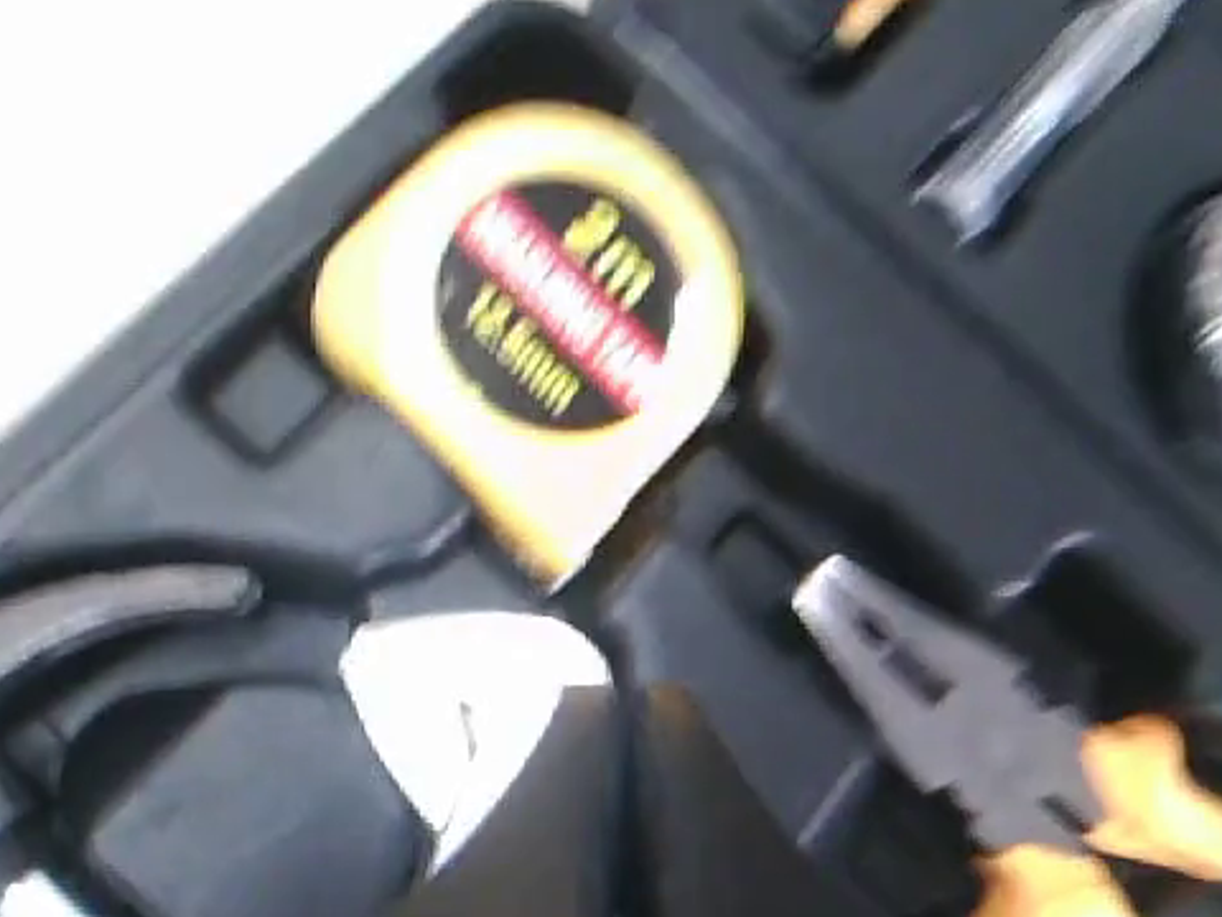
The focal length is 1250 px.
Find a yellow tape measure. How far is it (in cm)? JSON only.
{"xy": [533, 299], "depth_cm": 18.8}
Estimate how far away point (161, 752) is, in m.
0.178
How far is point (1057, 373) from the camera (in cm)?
22.0
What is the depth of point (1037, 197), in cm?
23.1
